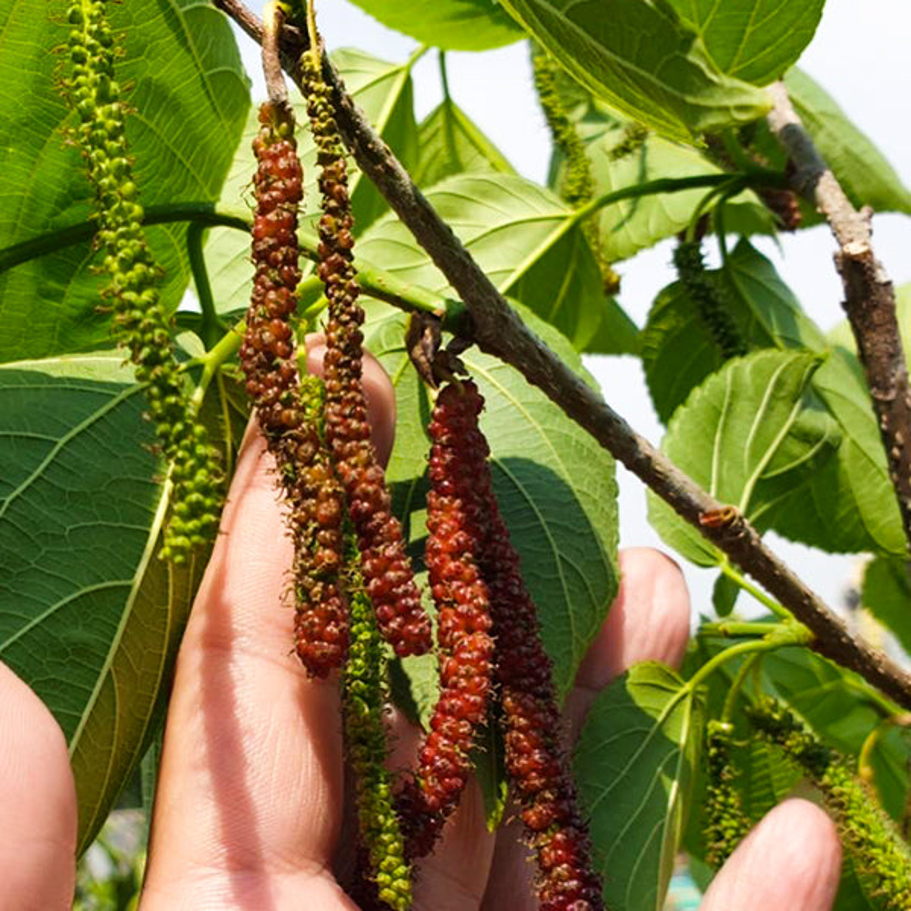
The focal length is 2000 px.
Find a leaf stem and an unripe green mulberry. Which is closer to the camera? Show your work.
Leaf stem: at (204, 287), depth ~ 30.6 cm
Unripe green mulberry: at (372, 753), depth ~ 25.8 cm
Comparison: 25.8 < 30.6
Answer: unripe green mulberry
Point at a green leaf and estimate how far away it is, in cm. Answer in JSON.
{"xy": [526, 486], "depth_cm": 31.7}
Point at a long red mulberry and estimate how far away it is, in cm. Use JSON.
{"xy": [353, 400], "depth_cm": 25.0}
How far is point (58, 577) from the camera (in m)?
0.28
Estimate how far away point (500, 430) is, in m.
0.32
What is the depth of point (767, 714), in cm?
34.6
